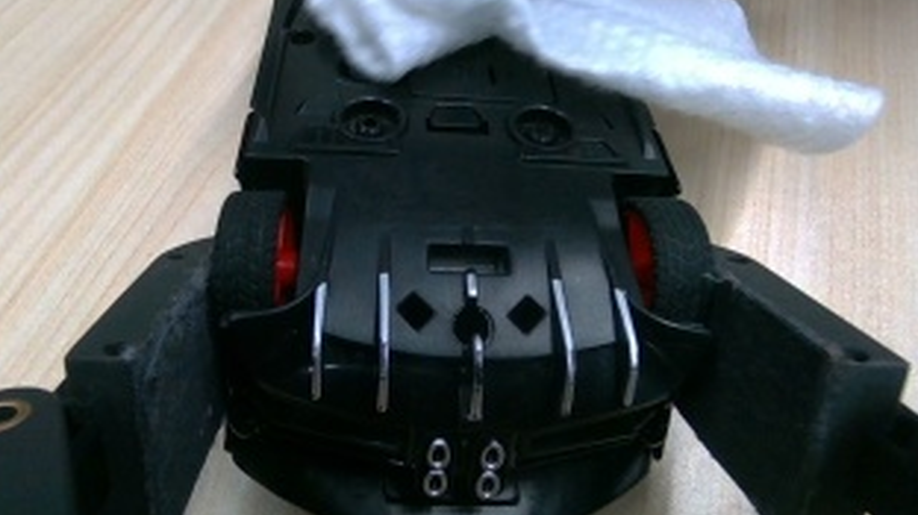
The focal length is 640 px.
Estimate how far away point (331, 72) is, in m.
0.098
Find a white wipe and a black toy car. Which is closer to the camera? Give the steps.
White wipe: at (631, 22), depth ≈ 10.6 cm
Black toy car: at (454, 216), depth ≈ 8.0 cm
Depths: 8.0 < 10.6
Closer: black toy car
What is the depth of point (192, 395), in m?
0.075
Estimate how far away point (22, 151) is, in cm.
15.4
